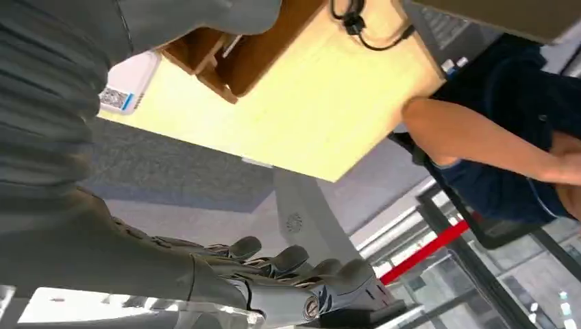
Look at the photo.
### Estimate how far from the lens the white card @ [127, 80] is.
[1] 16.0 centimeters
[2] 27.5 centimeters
[2] 27.5 centimeters

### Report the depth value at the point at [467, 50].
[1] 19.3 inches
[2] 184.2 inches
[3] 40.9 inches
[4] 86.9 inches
[1] 19.3 inches

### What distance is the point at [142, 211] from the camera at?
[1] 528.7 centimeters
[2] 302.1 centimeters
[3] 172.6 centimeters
[3] 172.6 centimeters

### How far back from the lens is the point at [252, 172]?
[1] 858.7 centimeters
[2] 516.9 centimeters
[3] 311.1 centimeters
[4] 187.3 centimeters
[4] 187.3 centimeters

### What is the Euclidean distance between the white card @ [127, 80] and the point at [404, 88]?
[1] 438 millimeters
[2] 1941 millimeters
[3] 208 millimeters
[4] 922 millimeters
[1] 438 millimeters

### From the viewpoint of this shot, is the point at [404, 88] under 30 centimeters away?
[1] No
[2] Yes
[1] No

